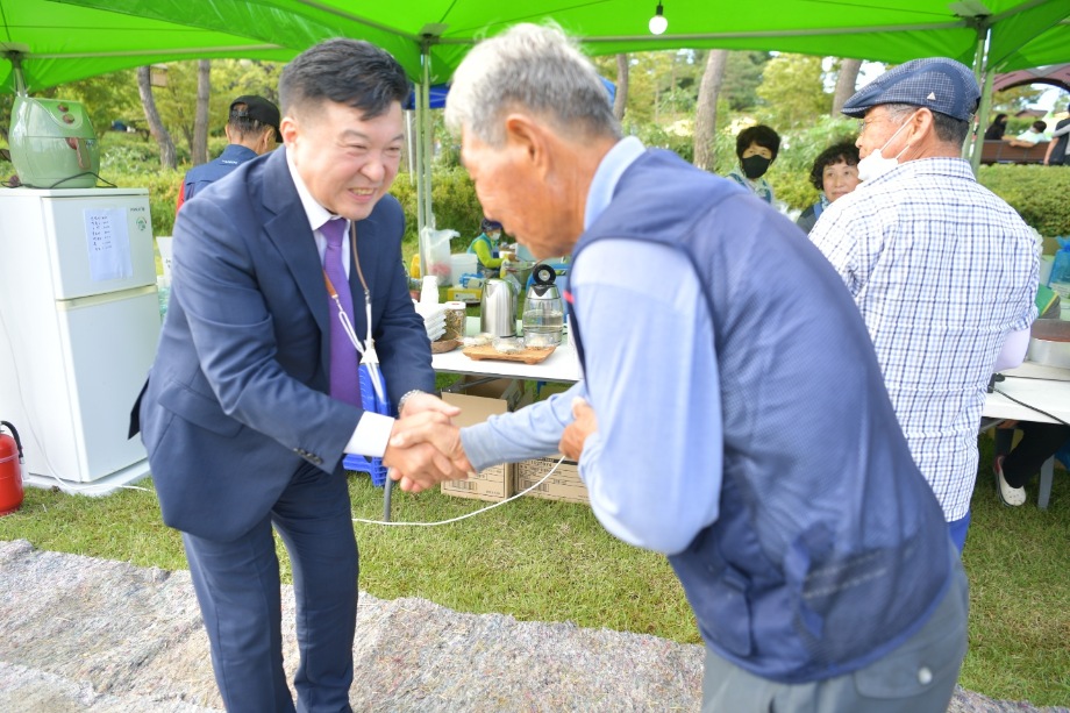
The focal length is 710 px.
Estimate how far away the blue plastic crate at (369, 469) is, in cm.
415.6
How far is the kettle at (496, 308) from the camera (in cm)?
387.3
